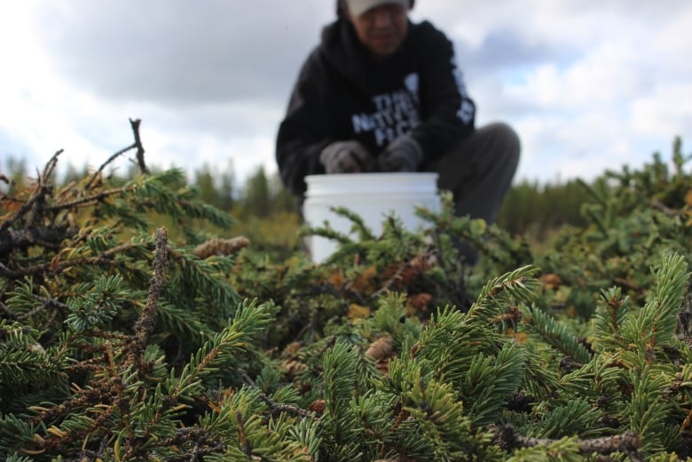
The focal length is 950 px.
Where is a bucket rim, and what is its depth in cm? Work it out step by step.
Position in the image: (373, 175)
Edges: (305, 177), (438, 175)
Size in the image = sqrt((438 - 305)^2 + (177 - 175)^2) = 133 px
True size: about 27.7 cm
Depth = focal length * true size / size in the image = 950 * 27.7 / 133 = 197.9 cm
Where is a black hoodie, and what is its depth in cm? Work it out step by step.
Position in the image: (373, 100)
Edges: (279, 127), (460, 74)
Size in the image = sqrt((460 - 279)^2 + (127 - 74)^2) = 189 px
True size: about 49.4 cm
Depth = focal length * true size / size in the image = 950 * 49.4 / 189 = 248.3 cm
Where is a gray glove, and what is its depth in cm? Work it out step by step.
Position in the image: (347, 158)
Edges: (319, 155), (376, 163)
Size in the image = sqrt((376 - 319)^2 + (163 - 155)^2) = 58 px
True size: about 13.3 cm
Depth = focal length * true size / size in the image = 950 * 13.3 / 58 = 217.8 cm
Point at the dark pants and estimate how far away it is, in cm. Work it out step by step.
Position in the image: (480, 171)
Edges: (457, 215), (505, 123)
Size in the image = sqrt((505 - 457)^2 + (215 - 123)^2) = 104 px
True size: about 27.5 cm
Depth = focal length * true size / size in the image = 950 * 27.5 / 104 = 251.2 cm
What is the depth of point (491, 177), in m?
2.518
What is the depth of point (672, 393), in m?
1.032
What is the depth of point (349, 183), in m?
1.966
